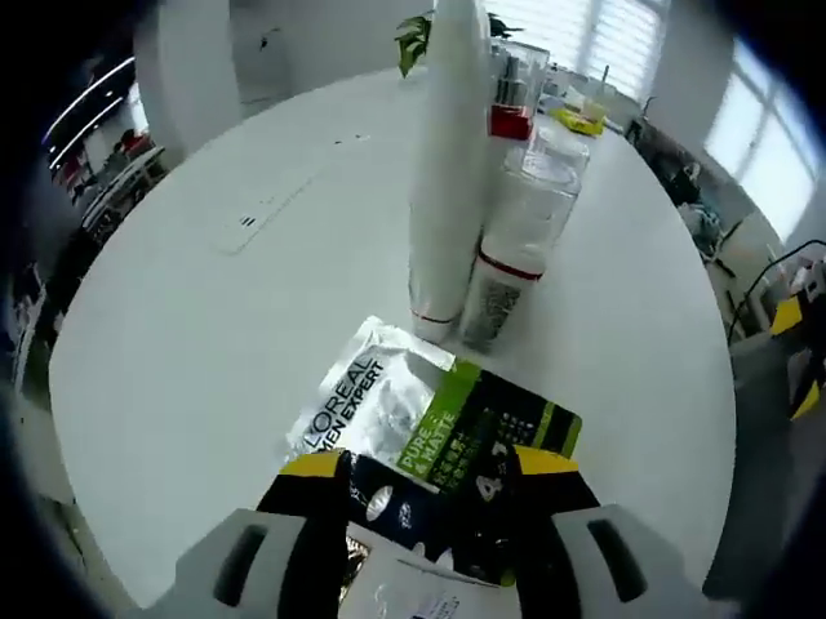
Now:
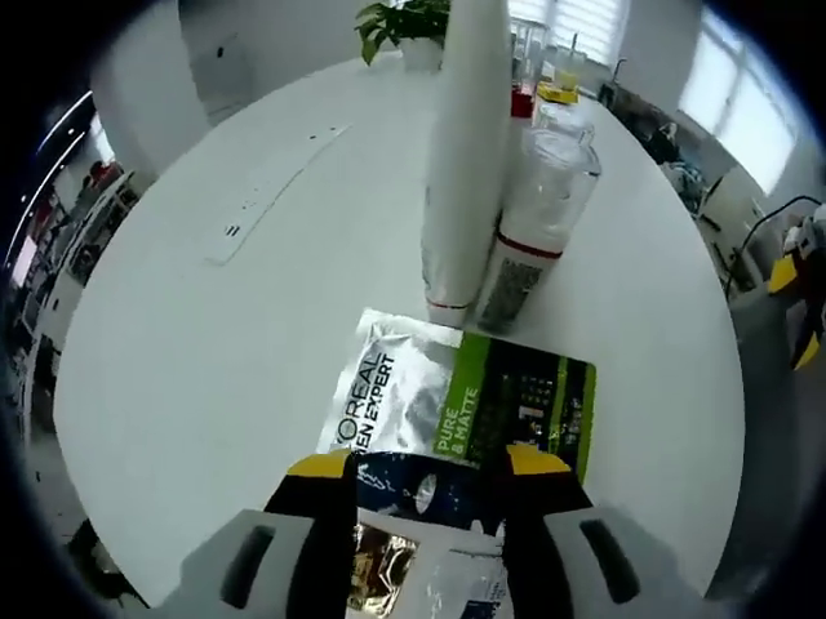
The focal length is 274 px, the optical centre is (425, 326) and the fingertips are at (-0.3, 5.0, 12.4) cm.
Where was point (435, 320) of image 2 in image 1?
[420, 332]
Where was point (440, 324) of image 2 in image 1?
[425, 337]
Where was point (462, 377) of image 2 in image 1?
[443, 400]
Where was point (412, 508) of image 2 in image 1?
[363, 514]
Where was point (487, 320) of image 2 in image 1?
[469, 338]
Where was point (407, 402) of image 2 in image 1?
[383, 411]
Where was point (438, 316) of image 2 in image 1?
[422, 328]
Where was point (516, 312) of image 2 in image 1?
[496, 332]
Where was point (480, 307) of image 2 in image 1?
[463, 324]
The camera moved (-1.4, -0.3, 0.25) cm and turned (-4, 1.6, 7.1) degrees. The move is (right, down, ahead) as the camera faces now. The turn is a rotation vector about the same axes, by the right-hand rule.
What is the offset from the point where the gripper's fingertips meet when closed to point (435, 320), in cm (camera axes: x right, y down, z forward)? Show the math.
In image 1: (420, 332)
Lens distortion: small
Corrected for the turn = (420, 332) rotated by (4, -1.6, -7.1) degrees = (412, 314)
Disparity in x = 412 - 435 = -23 px
Pixels from centre = 412 - 425 = -13 px
Depth = (focal length · move right - pixels from centre · move ahead) / disparity = (274 · (-1.4) - (-13) · 0.25) / (-23) = (-383.6 - (-3.25)) / (-23) = -380.35 / (-23) = 16.5 cm
Right of the camera = (x - centre x) · depth / focal length = (435 - 425) · 16.5 / 274 = 0.6 cm
Down from the camera = (y - centre y) · depth / focal length = (320 - 326) · 16.5 / 274 = -0.4 cm
Offset = (right, down, depth) - fingertips = (0.6, -0.4, 16.5) - (-0.3, 5.0, 12.4) = (0.9, -5.4, 4.1) cm
Would closing now pinch that exact spot? no
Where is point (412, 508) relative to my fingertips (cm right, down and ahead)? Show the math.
In image 1: (363, 514)
Lens distortion: too large to triangulate
Depth by eye ≈ 12.0 cm
Right of the camera ≈ -0.7 cm
Down from the camera ≈ 9.5 cm
Offset = (right, down, depth) - fingertips = (-0.7, 9.5, 12.0) - (-0.3, 5.0, 12.4) = (-0.4, 4.5, -0.4) cm
Would closing now pinch that exact spot? no
